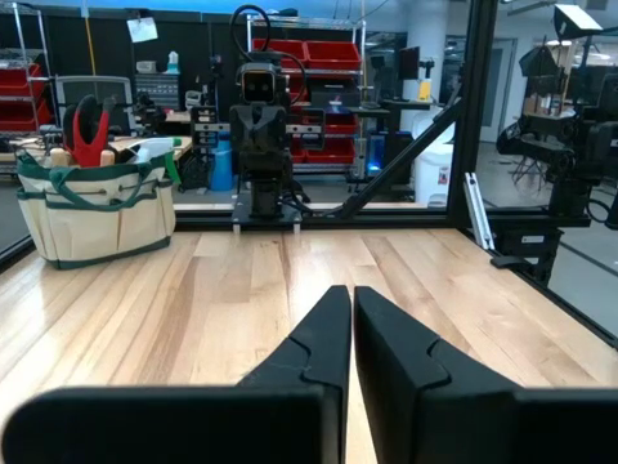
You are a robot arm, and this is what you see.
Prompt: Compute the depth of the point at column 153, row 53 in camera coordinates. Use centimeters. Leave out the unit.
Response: 448.0

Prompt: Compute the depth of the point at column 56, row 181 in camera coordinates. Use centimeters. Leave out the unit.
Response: 52.1

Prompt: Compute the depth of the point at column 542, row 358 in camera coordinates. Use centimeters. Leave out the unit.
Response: 40.3

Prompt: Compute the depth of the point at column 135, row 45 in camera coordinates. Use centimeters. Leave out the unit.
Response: 445.2

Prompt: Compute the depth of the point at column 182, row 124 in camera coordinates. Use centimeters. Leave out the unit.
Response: 401.5

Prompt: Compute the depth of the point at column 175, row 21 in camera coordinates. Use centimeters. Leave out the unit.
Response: 442.5

